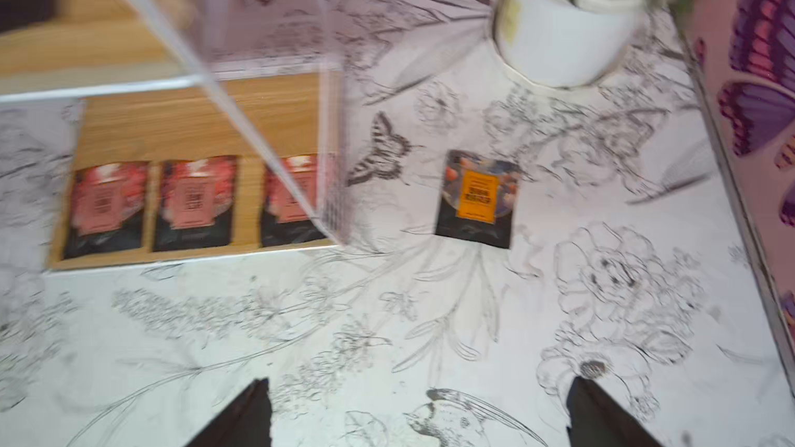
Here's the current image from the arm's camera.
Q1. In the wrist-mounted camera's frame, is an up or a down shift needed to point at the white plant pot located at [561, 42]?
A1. Up

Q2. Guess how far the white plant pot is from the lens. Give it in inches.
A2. 12.8 in

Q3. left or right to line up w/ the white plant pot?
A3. Right

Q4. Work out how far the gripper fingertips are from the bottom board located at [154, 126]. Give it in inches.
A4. 17.2 in

